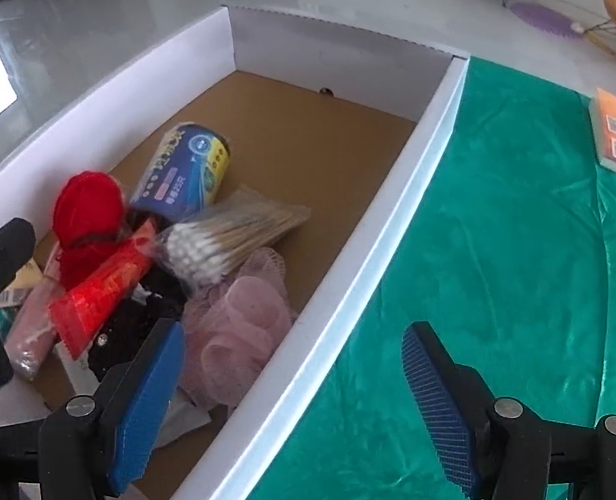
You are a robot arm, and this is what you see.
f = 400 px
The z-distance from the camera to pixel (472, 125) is 43.1 centimeters.
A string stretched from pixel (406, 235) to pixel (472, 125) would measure 19.1 centimeters.
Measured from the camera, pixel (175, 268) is 26.4 centimeters away.
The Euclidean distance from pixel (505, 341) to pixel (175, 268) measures 25.3 centimeters.
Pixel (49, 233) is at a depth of 33.5 centimeters.
